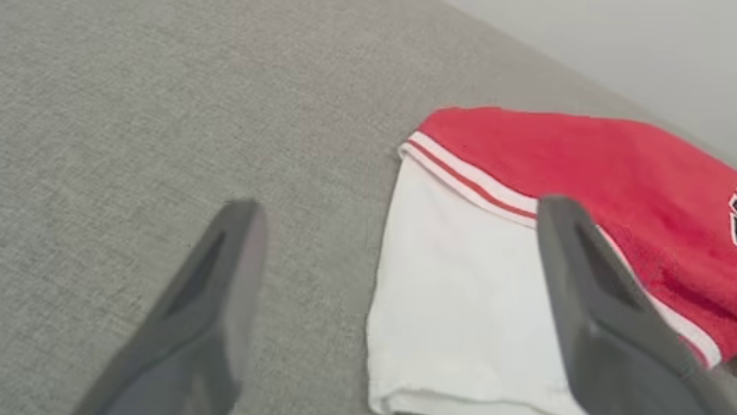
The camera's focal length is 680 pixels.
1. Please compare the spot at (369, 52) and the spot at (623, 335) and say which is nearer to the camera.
spot at (623, 335)
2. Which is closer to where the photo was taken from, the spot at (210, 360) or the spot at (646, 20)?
spot at (210, 360)
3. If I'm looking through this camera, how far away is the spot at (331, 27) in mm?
403
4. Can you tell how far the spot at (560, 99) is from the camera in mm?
430
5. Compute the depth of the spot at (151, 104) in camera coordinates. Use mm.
297
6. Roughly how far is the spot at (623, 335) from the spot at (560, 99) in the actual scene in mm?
373
